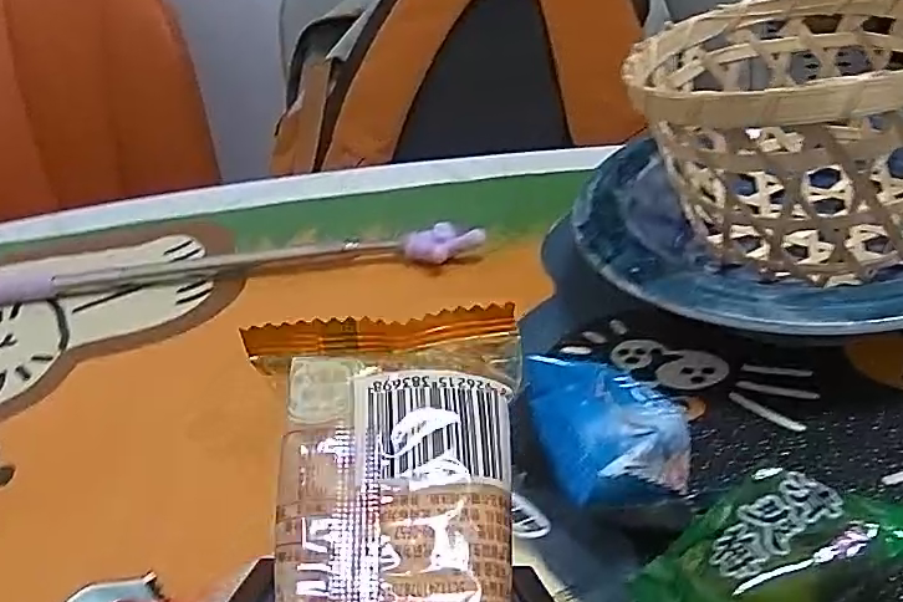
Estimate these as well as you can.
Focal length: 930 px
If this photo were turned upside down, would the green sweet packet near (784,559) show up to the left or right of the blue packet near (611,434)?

left

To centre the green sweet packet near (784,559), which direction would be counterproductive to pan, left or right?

left

